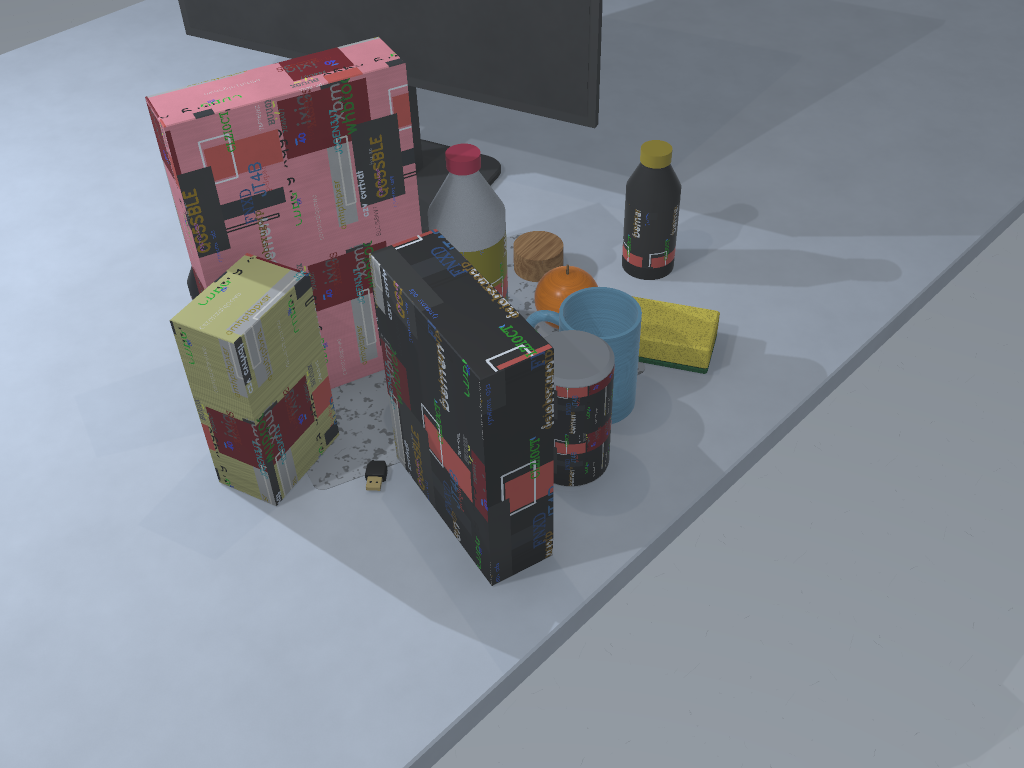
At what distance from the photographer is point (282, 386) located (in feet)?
2.820

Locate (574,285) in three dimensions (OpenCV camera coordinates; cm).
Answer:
(5.8, -9.2, 102.5)

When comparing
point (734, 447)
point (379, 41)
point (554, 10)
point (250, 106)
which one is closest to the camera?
point (250, 106)

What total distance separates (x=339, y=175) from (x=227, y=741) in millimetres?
432

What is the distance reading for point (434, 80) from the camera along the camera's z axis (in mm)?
1134

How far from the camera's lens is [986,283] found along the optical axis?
210.0 centimetres

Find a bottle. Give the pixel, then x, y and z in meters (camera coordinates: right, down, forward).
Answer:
(651,214), at (0.135, -0.164, 1.063)

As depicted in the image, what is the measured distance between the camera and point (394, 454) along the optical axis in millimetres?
948

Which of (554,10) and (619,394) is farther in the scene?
(554,10)

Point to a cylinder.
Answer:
[537, 254]

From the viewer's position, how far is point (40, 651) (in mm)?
812

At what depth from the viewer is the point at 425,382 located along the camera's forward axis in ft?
2.609

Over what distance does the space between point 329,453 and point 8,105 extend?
0.792 metres

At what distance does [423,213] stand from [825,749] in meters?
0.852

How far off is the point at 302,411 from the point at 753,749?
837 millimetres

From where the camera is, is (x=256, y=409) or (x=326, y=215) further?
(x=326, y=215)

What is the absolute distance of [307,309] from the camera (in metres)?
0.858

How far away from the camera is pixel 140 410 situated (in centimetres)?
99.6

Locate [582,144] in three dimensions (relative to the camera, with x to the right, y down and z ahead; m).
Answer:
(0.084, -0.286, 1.312)
